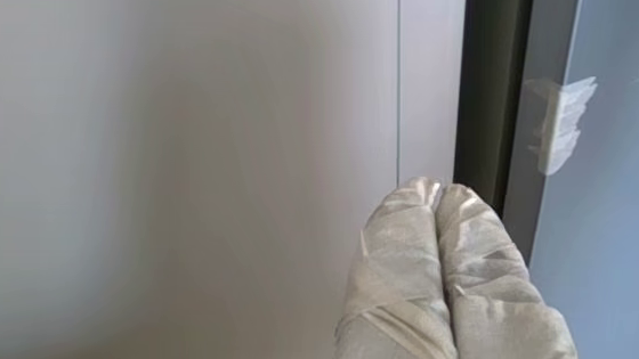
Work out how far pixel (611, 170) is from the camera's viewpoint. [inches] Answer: 27.8 inches
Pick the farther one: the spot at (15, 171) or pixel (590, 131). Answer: pixel (590, 131)
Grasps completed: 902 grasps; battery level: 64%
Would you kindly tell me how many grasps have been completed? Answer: So far, 902 grasps have been completed.
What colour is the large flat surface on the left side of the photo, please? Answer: The large flat surface on the left is a pale grey.
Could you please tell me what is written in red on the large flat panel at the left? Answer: Nothing; the panel has no writing.
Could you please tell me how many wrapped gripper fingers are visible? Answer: Two fingers
